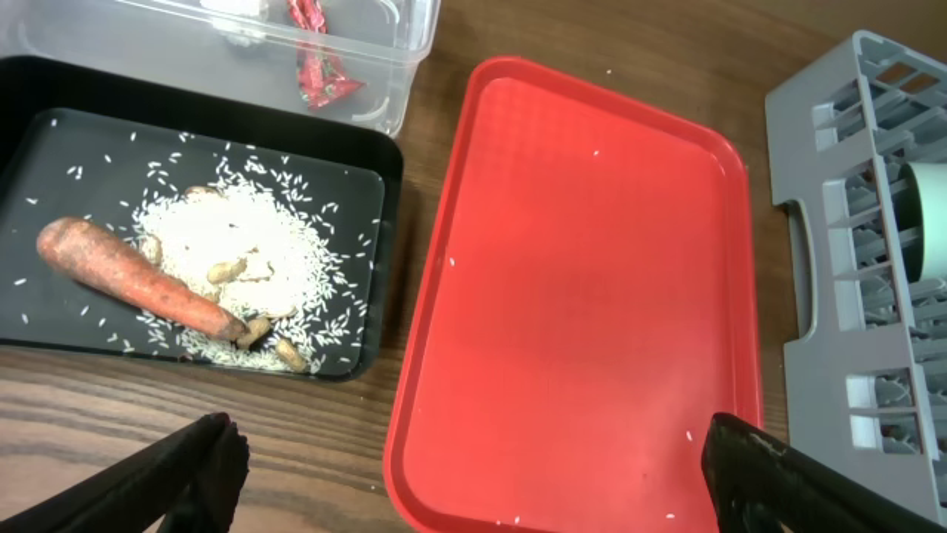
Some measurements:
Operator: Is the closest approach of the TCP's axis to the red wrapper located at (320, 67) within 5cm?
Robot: no
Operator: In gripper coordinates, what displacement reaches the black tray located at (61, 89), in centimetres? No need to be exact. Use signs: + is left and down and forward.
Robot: 28, -4, 27
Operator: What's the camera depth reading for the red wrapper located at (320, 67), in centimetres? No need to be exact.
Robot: 33
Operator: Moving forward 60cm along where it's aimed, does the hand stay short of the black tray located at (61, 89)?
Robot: no
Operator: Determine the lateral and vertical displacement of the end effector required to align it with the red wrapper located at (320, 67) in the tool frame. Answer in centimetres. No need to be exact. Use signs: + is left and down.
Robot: 11, -5
